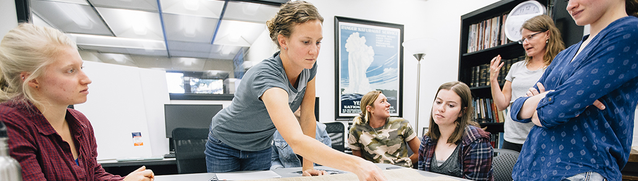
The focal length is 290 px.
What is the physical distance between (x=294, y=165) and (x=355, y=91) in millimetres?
1476

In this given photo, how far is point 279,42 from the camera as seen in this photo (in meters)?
1.07

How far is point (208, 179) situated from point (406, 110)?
3.01 m

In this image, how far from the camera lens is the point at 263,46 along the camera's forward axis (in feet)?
9.88

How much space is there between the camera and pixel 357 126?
216 centimetres

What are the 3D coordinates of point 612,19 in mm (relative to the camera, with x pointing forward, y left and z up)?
(843, -861, 208)

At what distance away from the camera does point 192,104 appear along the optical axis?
239 cm

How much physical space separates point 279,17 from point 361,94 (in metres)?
2.41

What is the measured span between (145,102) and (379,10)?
2662 millimetres

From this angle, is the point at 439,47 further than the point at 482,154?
Yes

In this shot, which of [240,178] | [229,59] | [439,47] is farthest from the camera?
[439,47]

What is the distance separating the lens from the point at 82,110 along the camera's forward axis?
1.90 metres

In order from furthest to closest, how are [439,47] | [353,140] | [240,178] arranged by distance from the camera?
[439,47] → [353,140] → [240,178]

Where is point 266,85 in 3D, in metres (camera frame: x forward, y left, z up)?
(0.91, 0.17, 0.02)

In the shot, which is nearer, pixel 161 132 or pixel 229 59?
pixel 161 132

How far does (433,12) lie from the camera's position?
12.0ft

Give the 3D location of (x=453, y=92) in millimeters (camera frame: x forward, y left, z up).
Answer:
(1534, -717, -13)

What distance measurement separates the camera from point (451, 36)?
11.2 ft

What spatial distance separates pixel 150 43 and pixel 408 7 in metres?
2.96

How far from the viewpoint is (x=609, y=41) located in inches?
31.2

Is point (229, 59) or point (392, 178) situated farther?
point (229, 59)

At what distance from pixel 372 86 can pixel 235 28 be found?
5.53 feet

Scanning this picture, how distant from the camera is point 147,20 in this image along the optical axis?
8.99 ft
